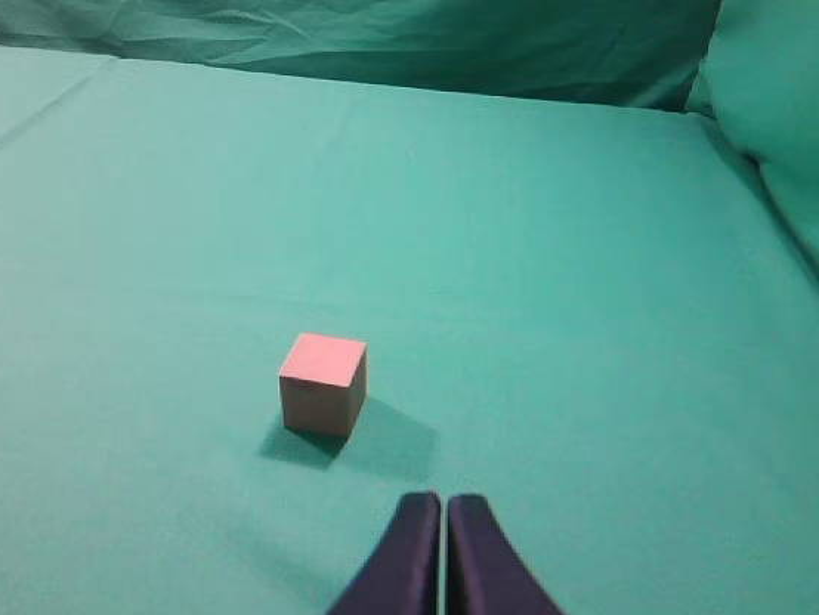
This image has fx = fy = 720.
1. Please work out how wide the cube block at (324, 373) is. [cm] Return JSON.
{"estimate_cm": 3.9}
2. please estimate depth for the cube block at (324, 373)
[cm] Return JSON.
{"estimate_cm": 30.6}
